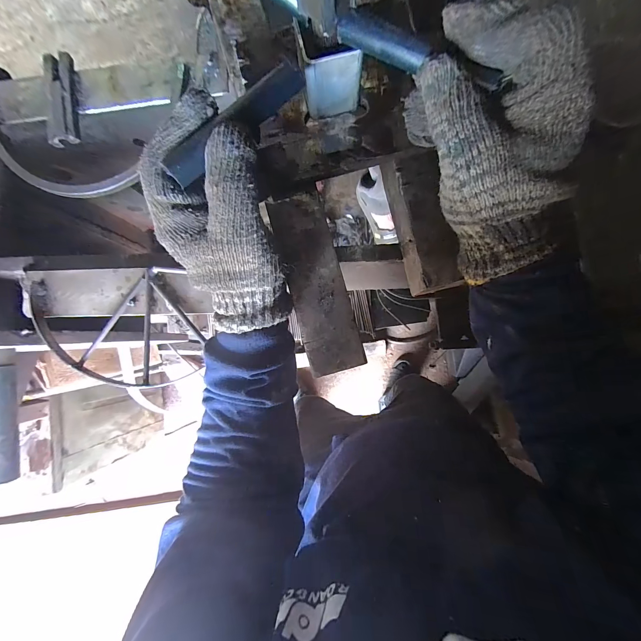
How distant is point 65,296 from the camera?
31.2cm

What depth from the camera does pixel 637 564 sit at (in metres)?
0.210

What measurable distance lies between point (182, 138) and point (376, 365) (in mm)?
1141

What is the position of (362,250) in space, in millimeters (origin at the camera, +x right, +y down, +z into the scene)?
(43, -72, 311)

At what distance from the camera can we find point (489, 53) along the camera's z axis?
165mm

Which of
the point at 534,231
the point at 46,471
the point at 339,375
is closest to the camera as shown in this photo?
the point at 534,231

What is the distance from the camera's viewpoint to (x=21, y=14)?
4.356 ft

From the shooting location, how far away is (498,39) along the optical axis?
160mm

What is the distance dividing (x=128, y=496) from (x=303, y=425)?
1089mm

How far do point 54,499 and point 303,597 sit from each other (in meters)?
1.359

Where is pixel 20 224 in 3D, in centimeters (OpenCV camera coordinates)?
(-41.8, -13.3, 41.5)

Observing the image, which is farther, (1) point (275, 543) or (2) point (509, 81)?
(1) point (275, 543)

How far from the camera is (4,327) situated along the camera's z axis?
457 millimetres

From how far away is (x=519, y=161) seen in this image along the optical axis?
16.9 cm

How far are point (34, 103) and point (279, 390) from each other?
1.411 feet

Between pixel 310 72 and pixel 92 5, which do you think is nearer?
pixel 310 72

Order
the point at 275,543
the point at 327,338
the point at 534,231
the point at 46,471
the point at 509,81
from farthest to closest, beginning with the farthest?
the point at 46,471
the point at 275,543
the point at 327,338
the point at 534,231
the point at 509,81

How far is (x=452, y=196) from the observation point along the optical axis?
19.3cm

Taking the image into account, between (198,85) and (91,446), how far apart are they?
1.028 meters

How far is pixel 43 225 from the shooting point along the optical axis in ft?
1.497

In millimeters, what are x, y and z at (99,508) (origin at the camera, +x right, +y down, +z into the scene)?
(-937, 796, 1265)

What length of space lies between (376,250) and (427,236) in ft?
0.203

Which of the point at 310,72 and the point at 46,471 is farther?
the point at 46,471
